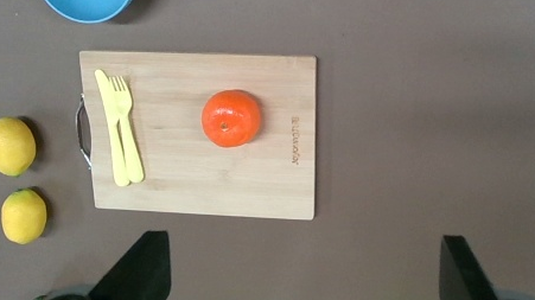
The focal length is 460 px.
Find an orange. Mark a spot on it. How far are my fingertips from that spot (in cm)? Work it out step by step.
Where the fingertips would meet: at (305, 260), depth ≈ 16.4 cm
Orange: at (231, 117), depth ≈ 58.7 cm
Forward = object depth - fingertip depth = 58.7 - 16.4 = 42.3 cm
Right of the fingertips ≈ -12.1 cm
Down from the fingertips ≈ -2.3 cm
Straight-line distance = sqrt(forward^2 + right^2 + down^2) = sqrt(42.3^2 + (-12.1)^2 + (-2.3)^2) = 44.1 cm
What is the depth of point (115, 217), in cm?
69.8
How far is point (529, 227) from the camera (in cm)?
66.4
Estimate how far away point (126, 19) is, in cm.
63.4
